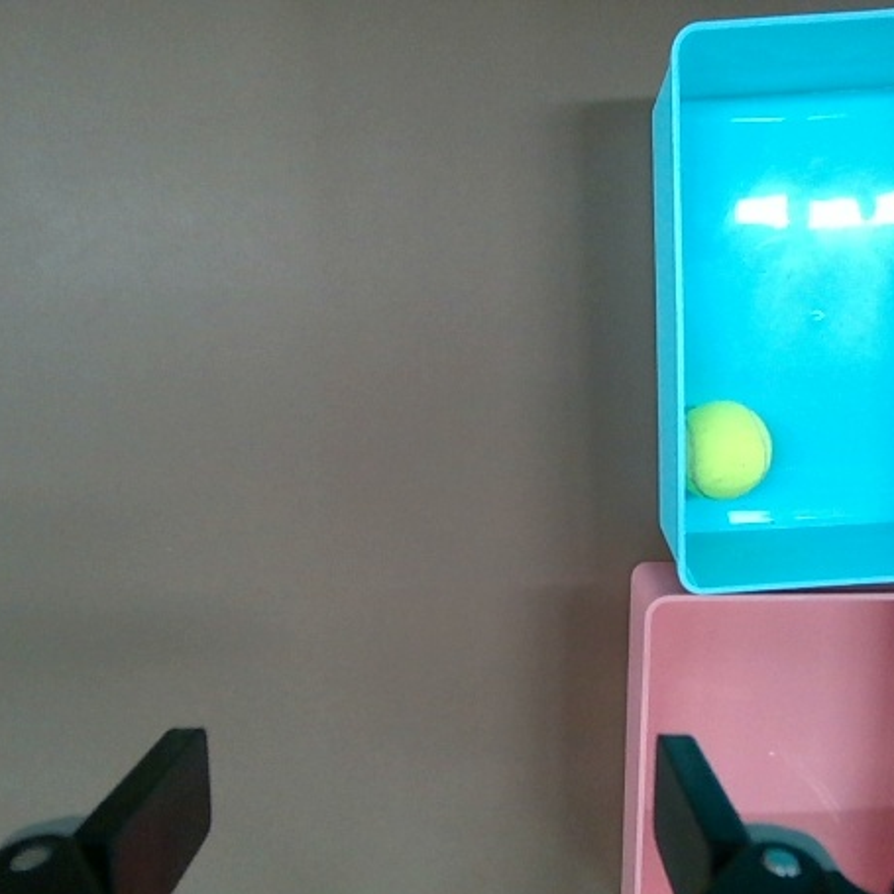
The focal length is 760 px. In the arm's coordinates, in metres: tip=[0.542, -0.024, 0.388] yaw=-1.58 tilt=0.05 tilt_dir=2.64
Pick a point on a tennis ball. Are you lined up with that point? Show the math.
Tennis ball: at (729, 441)
Where the gripper would land: (479, 473)
Gap right in the image ≈ 0.162 m
Gap up in the image ≈ 0.027 m
Image right, in the arm's axes = (cos(yaw), sin(yaw)) = (cos(-1.58), sin(-1.58)) = (-0.009, -1.000)
Image up, in the arm's axes = (-sin(yaw), cos(yaw)) = (1.000, -0.009)
Move = gap right × image right + gap up × image up = 0.162 × (-0.009, -1.000) + 0.027 × (1.000, -0.009) = (0.026, -0.162) m
Goal = tip + move = (0.542, -0.024) + (0.026, -0.162) = (0.568, -0.186) m
Length of the move = √(0.026² + (-0.162)²) = 0.164 m
Lined up (within 0.02 m)? 0.164 ≥ 0.02, so no
